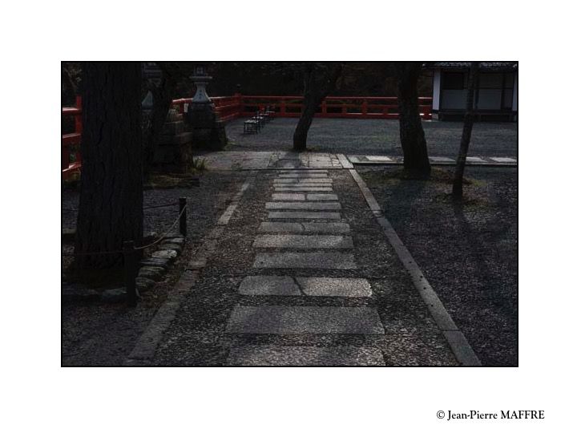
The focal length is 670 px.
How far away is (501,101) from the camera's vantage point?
2847cm

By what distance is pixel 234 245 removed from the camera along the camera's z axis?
7078 mm

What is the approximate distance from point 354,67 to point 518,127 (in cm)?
2639

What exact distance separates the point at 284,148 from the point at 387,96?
1751 centimetres

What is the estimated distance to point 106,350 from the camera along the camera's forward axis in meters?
4.38

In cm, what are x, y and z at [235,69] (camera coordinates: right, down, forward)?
(-248, -685, 3109)

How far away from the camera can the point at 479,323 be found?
4922mm

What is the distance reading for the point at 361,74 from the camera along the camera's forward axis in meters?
32.0

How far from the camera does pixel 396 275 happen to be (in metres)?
6.09

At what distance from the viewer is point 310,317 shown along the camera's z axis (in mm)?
4949

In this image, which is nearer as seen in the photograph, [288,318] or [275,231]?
[288,318]

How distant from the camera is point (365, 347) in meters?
4.42

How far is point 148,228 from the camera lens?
26.1 feet

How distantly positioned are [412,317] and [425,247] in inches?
88.1

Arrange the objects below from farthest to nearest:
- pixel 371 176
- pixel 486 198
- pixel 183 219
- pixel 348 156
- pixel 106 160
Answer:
1. pixel 348 156
2. pixel 371 176
3. pixel 486 198
4. pixel 183 219
5. pixel 106 160

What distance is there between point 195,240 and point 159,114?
469 centimetres

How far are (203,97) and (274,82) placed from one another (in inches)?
636

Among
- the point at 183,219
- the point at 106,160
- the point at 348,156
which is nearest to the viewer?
the point at 106,160

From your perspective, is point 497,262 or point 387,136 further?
point 387,136

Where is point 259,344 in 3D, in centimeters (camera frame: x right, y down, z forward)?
(-19, 85, 444)

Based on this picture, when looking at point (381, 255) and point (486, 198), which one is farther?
point (486, 198)

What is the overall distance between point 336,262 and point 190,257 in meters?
1.46

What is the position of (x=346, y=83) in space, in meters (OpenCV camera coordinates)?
(2.84, -6.48, 32.62)
